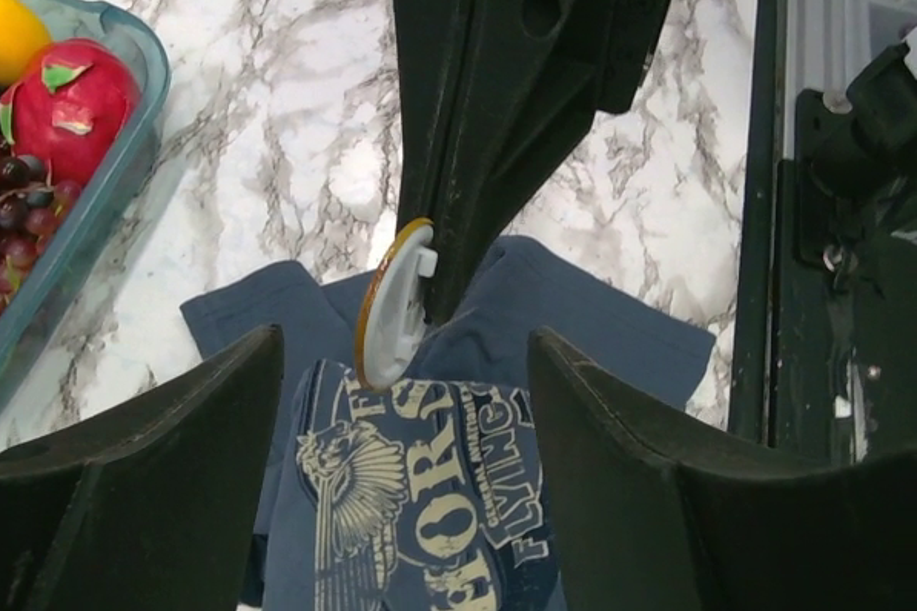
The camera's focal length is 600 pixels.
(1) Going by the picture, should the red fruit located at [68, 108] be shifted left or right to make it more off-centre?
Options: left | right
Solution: left
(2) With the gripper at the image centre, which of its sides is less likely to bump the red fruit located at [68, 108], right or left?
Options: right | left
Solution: right
